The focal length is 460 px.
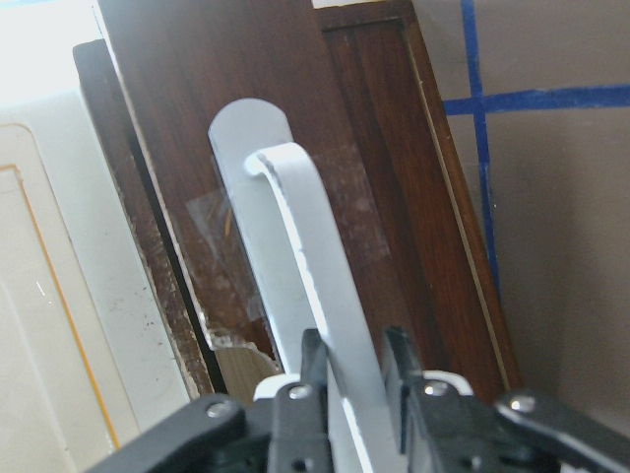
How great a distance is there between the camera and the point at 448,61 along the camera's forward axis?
28.4cm

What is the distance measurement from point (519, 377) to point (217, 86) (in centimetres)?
27.6

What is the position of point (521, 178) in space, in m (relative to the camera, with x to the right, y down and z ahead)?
(0.114, -0.032, 0.264)

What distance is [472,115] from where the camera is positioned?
11.06 inches

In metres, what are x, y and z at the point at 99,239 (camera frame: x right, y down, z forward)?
(-0.114, 0.003, 0.235)

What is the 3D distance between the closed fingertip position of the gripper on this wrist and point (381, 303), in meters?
0.05

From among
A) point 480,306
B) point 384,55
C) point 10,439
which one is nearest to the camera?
point 10,439

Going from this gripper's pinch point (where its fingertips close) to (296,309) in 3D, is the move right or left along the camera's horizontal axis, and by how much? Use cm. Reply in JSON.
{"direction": "left", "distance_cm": 2.1}

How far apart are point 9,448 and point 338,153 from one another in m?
0.21

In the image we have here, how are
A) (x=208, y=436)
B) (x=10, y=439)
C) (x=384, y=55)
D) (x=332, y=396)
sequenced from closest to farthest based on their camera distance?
(x=208, y=436), (x=332, y=396), (x=10, y=439), (x=384, y=55)

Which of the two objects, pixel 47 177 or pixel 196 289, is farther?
pixel 47 177

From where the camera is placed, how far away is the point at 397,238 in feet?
0.95

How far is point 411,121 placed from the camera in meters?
0.29

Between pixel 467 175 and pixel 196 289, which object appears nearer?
pixel 196 289

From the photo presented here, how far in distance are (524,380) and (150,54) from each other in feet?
1.00

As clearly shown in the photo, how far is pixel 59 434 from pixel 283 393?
18.3 cm

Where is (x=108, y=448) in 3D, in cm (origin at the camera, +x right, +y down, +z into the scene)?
(-11.1, 11.1, 23.7)

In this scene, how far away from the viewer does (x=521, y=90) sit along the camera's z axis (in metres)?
0.24

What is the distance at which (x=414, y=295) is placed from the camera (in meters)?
0.29

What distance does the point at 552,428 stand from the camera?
9.4 cm

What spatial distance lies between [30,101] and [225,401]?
0.663 feet

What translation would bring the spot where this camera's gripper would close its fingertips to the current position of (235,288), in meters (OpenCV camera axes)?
(-0.042, -0.020, 0.005)

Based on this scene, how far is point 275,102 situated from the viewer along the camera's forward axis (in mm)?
169

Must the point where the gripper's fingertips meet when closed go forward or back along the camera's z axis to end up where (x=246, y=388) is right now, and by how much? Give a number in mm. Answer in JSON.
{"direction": "forward", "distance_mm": 55}

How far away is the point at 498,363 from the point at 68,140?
293 millimetres

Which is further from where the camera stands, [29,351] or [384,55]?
[384,55]

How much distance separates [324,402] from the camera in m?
0.11
